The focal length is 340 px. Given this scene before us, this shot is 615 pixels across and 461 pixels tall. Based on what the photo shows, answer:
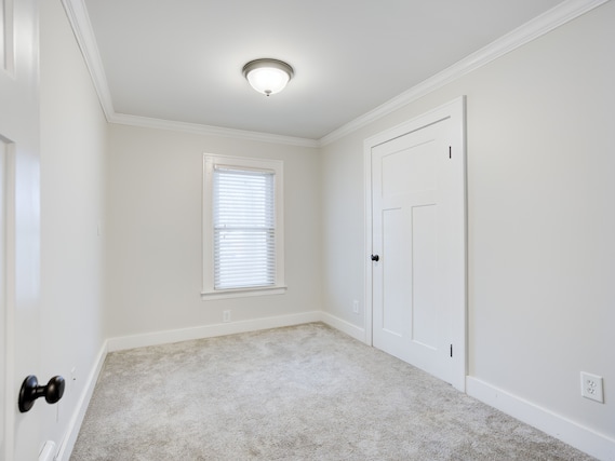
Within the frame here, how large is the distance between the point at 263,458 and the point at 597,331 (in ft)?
6.07

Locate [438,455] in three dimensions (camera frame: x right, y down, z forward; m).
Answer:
(0.69, 1.18, 1.78)

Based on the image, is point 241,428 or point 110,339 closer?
point 241,428

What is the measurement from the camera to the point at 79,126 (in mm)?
2055

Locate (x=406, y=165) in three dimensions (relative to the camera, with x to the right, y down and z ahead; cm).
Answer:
(88, -58, 301)

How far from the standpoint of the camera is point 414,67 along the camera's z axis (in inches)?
99.3

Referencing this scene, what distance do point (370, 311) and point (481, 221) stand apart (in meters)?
1.56

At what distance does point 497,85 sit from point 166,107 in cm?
279

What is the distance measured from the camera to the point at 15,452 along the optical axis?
68 centimetres

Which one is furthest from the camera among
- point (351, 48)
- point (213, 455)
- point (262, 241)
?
point (262, 241)

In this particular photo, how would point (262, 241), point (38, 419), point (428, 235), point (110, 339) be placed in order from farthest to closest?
point (262, 241)
point (110, 339)
point (428, 235)
point (38, 419)

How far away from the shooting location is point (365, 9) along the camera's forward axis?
188cm

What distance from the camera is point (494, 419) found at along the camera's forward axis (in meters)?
2.09

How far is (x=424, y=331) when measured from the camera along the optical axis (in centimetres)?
283

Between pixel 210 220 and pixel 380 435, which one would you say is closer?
pixel 380 435

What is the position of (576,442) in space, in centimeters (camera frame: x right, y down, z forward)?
(143, 113, 181)

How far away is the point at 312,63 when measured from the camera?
8.04ft

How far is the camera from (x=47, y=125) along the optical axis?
4.65ft

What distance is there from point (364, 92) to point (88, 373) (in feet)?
9.99

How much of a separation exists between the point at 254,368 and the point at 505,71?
2.90 meters

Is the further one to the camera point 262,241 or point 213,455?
point 262,241

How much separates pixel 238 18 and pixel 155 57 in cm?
76

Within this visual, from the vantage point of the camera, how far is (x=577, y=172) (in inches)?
72.2
